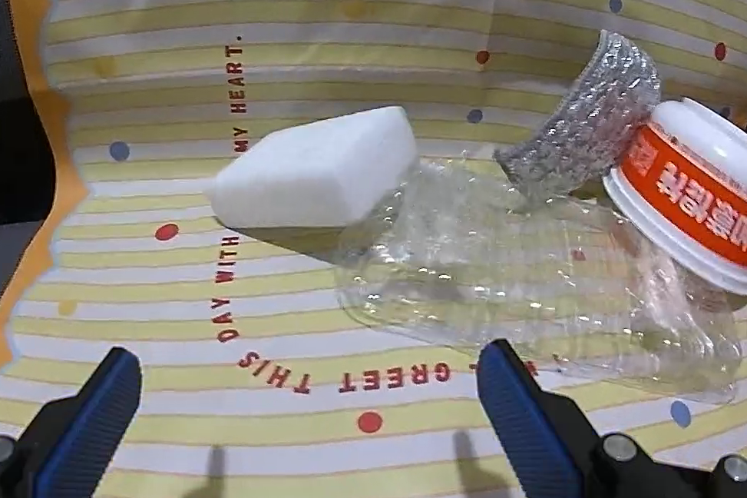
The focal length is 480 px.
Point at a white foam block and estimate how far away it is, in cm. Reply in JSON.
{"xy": [324, 172], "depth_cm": 23.0}
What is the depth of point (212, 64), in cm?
27.3
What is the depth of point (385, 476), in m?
0.159
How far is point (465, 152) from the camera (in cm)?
31.5
